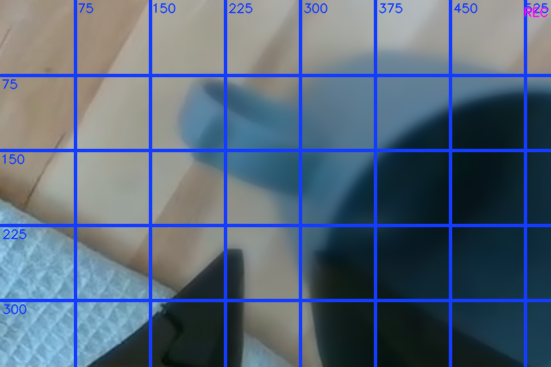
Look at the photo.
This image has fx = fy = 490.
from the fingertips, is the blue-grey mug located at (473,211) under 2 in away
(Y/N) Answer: N
